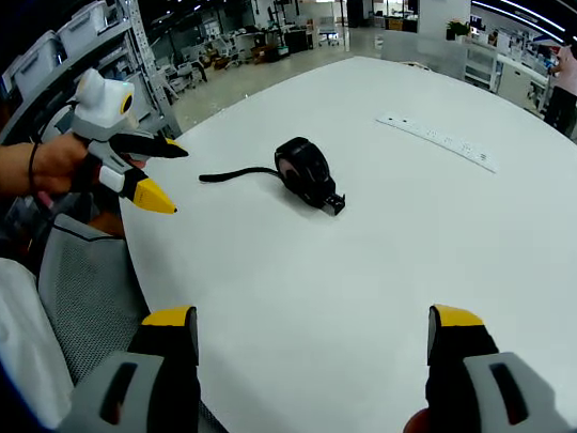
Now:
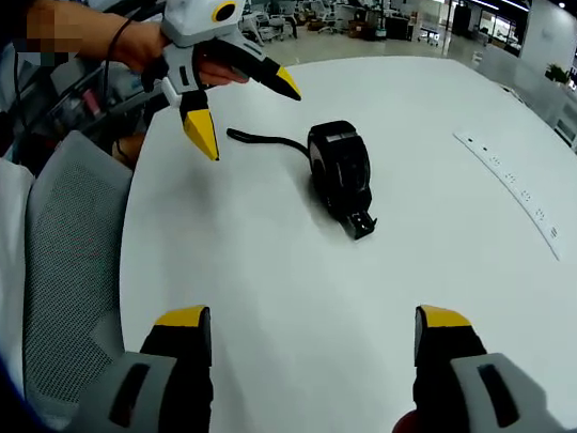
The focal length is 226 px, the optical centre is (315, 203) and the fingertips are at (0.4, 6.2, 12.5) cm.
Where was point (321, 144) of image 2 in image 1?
[289, 158]
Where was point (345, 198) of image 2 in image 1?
[318, 189]
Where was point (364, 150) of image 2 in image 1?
[319, 151]
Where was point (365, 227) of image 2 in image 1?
[339, 203]
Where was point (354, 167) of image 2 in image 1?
[317, 164]
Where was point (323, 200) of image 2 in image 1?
[302, 197]
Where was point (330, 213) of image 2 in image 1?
[310, 204]
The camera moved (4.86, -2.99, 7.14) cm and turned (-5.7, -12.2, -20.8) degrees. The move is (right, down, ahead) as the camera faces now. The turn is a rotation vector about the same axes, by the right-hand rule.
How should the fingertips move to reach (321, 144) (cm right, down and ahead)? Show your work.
In image 1: (289, 158)
Lens distortion: small
Corrected for the turn = (289, 158) rotated by (5.7, 12.2, 20.8) degrees = (359, 136)
Disparity in x = 359 - 321 = 38 px
Pixels from centre = 359 - 315 = 44 px
Depth = (focal length · move right - pixels from centre · move ahead) / disparity = (226 · 4.86 - 44 · 7.14) / 38 = (1098.36 - 314.16) / 38 = 784.2 / 38 = 20.6 cm
Right of the camera = (x - centre x) · depth / focal length = (321 - 315) · 20.6 / 226 = 0.5 cm
Down from the camera = (y - centre y) · depth / focal length = (144 - 203) · 20.6 / 226 = -5.4 cm
Offset = (right, down, depth) - fingertips = (0.5, -5.4, 20.6) - (0.4, 6.2, 12.5) = (0.1, -11.6, 8.1) cm
Between the fingers? no
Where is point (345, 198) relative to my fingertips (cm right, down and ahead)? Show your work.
In image 1: (318, 189)
Lens distortion: small
Corrected for the turn = (318, 189) rotated by (5.7, 12.2, 20.8) degrees = (375, 177)
Disparity in x = 375 - 345 = 30 px
Pixels from centre = 375 - 315 = 60 px
Depth = (focal length · move right - pixels from centre · move ahead) / disparity = (226 · 4.86 - 60 · 7.14) / 30 = (1098.36 - 428.4) / 30 = 669.96 / 30 = 22.3 cm
Right of the camera = (x - centre x) · depth / focal length = (345 - 315) · 22.3 / 226 = 3.0 cm
Down from the camera = (y - centre y) · depth / focal length = (198 - 203) · 22.3 / 226 = -0.5 cm
Offset = (right, down, depth) - fingertips = (3.0, -0.5, 22.3) - (0.4, 6.2, 12.5) = (2.6, -6.7, 9.8) cm
Between the fingers? no
